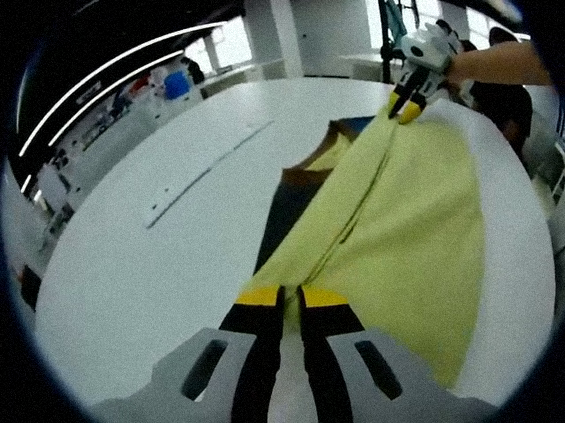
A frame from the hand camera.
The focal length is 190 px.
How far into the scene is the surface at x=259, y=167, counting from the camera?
23.9cm.
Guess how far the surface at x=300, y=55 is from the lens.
Estimated at 350.1cm.
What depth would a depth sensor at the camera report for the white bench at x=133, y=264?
I'd say 16.4cm.
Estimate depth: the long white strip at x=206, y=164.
27.5cm or so.
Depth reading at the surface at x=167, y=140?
That's 43.0cm.
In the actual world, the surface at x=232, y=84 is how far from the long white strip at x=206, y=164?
About 288.0cm apart.
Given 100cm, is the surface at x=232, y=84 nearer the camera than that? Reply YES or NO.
NO
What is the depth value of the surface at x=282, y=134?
The depth is 29.4cm.
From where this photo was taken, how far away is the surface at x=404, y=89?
It's roughly 22.4cm from the lens.
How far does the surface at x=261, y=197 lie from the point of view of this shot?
That's 20.2cm.
